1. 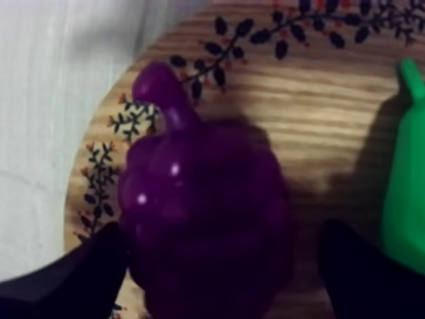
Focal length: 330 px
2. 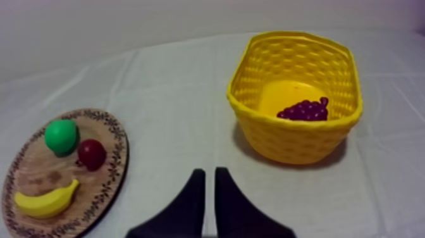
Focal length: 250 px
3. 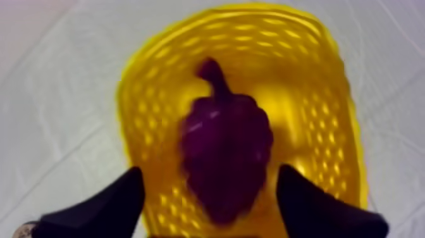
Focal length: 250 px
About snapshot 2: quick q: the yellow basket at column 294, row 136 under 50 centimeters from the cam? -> yes
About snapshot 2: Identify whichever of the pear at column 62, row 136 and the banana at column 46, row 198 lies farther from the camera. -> pear
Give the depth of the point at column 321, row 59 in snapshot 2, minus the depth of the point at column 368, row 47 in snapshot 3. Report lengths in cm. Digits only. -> 15.4
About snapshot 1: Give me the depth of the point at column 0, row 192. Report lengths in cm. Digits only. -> 19.3
